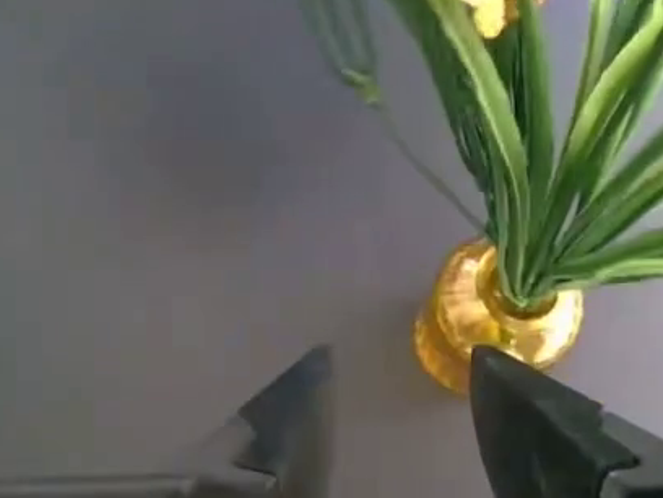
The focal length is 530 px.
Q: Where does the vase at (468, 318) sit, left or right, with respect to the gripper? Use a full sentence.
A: Relative to the gripper, the vase at (468, 318) is on the right.
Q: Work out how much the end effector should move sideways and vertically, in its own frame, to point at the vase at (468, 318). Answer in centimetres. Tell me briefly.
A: It's 2.8 centimetres to the right and 2.8 centimetres down.
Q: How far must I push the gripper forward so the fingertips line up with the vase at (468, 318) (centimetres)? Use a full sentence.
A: The fingertips would draw level with the vase at (468, 318) after a forward move of 8.4 centimetres.
